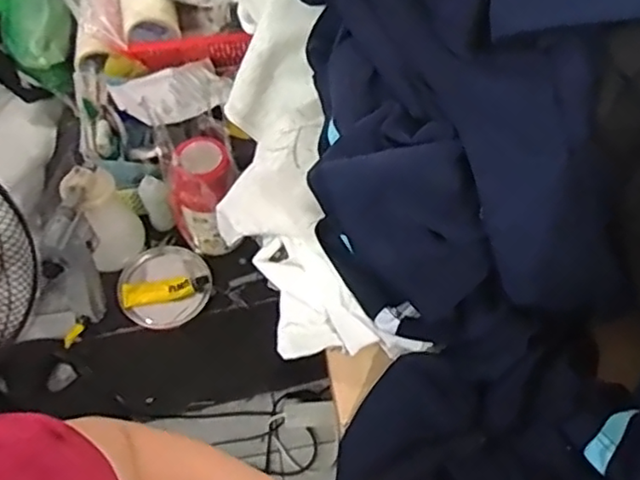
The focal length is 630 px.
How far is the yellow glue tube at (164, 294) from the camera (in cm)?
100.6
